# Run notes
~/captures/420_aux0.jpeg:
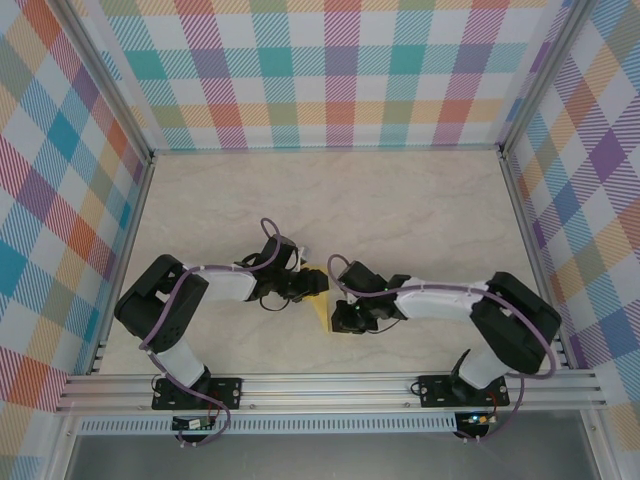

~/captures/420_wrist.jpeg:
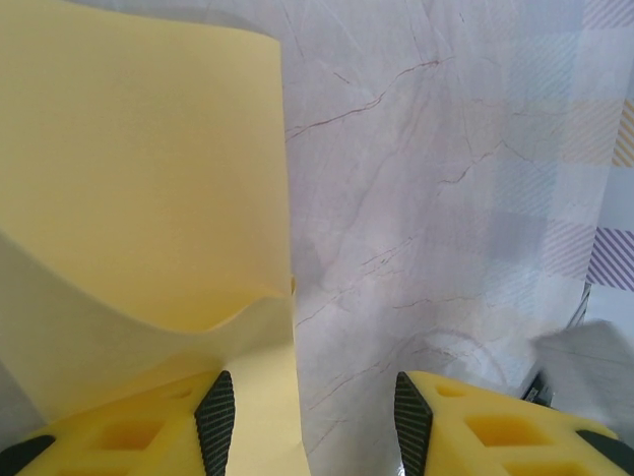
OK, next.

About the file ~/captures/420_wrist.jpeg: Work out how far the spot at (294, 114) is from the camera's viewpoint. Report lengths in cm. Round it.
10cm
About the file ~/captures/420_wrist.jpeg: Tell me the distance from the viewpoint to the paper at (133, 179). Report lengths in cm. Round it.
7cm
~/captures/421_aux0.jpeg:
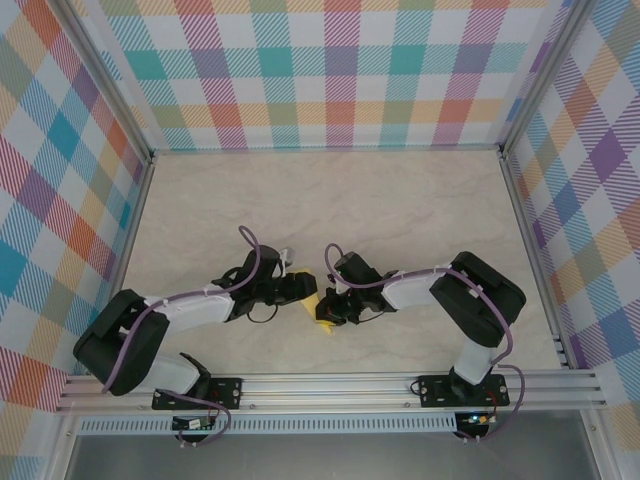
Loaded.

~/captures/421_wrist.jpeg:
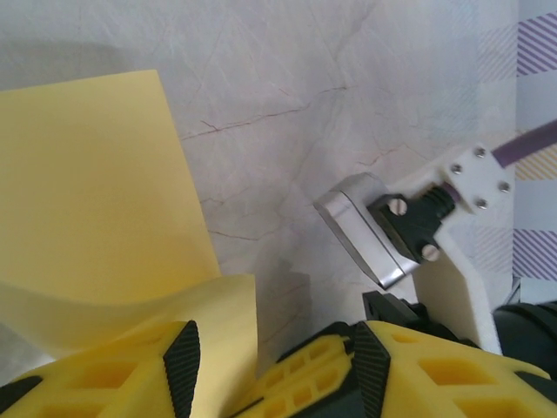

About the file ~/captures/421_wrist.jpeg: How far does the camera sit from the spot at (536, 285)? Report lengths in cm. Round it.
60cm
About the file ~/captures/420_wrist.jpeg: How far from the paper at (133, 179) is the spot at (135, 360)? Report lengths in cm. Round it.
4cm
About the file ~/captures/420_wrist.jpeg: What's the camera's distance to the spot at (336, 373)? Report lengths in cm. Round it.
13cm
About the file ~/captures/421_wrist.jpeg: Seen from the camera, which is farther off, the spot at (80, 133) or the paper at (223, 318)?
the paper at (223, 318)
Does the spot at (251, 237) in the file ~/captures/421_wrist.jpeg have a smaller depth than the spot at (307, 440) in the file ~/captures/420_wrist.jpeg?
no
